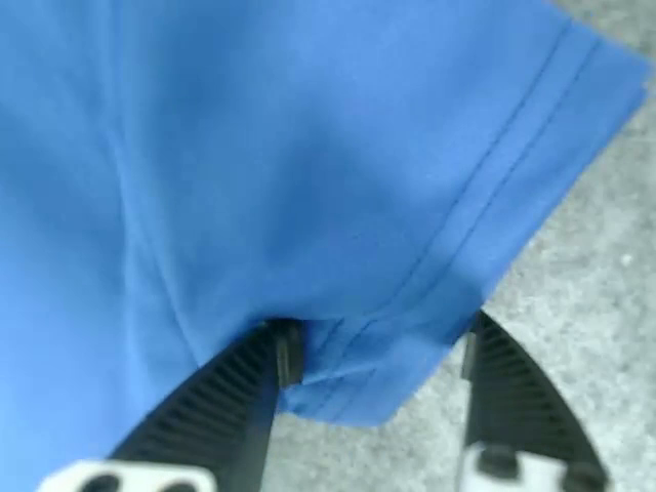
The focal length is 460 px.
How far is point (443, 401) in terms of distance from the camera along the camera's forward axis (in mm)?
133

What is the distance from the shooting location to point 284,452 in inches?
5.59

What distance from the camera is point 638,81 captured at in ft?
0.318

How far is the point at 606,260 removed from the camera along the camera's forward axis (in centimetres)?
11.6

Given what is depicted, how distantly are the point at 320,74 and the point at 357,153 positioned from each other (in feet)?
0.061

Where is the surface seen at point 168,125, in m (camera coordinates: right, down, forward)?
(-0.035, -0.027, 0.104)

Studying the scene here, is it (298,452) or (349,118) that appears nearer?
(349,118)

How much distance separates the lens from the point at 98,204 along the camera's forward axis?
0.113m

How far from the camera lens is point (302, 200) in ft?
0.359

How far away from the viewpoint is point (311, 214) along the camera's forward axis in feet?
0.362

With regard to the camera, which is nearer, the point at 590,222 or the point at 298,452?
the point at 590,222

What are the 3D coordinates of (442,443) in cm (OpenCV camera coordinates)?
(3.5, 5.9, 13.9)

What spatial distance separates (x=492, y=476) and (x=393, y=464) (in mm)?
76

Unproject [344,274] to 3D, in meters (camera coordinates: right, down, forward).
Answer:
(0.005, 0.007, 0.114)

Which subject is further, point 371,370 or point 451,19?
point 371,370

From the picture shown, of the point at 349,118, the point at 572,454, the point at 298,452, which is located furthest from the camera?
the point at 298,452

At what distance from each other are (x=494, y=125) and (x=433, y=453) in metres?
0.097

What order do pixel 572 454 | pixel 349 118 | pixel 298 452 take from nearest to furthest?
pixel 572 454 < pixel 349 118 < pixel 298 452

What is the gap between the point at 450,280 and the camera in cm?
11.2

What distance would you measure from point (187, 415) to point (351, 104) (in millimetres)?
72

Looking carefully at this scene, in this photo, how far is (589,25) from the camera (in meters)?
0.095

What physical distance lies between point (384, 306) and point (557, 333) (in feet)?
0.158

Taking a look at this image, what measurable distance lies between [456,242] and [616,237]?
0.041 meters
